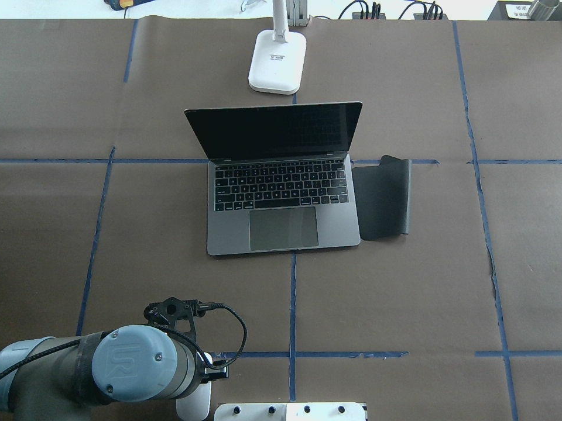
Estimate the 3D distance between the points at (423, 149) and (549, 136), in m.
0.297
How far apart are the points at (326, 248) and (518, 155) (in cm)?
48.1
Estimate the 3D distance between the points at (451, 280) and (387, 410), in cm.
27.1
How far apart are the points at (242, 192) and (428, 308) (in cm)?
44.0
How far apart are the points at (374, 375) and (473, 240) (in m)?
0.336
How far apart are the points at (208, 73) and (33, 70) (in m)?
0.415
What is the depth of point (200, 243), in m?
0.828
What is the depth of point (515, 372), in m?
0.749
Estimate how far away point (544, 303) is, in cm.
79.4
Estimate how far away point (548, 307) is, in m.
0.792
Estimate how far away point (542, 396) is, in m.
0.736
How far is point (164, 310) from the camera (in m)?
0.599
